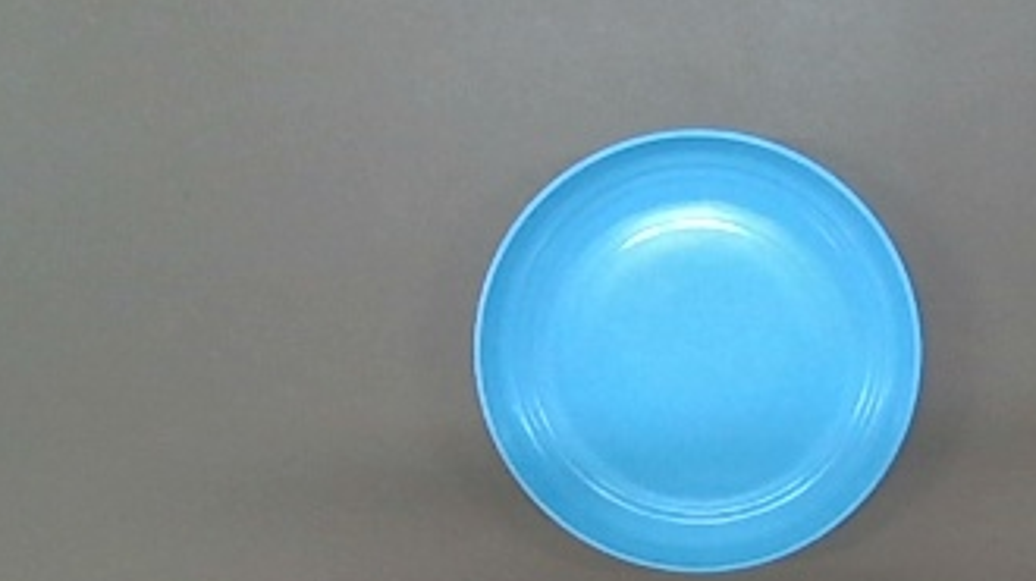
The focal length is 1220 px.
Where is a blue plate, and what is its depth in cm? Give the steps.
Position in the image: (695, 325)
Endpoints: (500, 450), (896, 252)
Span in the image = √((896 - 500)² + (450 - 252)²) = 443 px
True span ≈ 19.6 cm
Depth = focal length · true span / span in the image = 1220 · 19.6 / 443 = 54.0 cm
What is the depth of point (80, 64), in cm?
53.8
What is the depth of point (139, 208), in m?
0.552
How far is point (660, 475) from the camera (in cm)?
56.6
